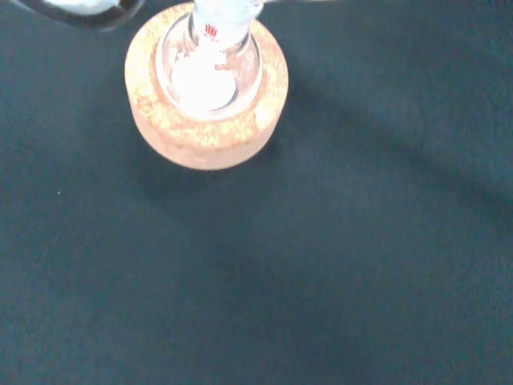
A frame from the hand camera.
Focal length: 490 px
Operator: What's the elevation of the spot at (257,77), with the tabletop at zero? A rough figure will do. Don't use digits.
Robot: three centimetres
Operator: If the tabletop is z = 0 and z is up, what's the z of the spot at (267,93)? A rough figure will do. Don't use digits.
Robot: three centimetres
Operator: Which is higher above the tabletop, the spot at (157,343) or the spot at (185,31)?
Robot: the spot at (185,31)
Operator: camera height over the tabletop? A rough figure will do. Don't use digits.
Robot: twenty-four centimetres
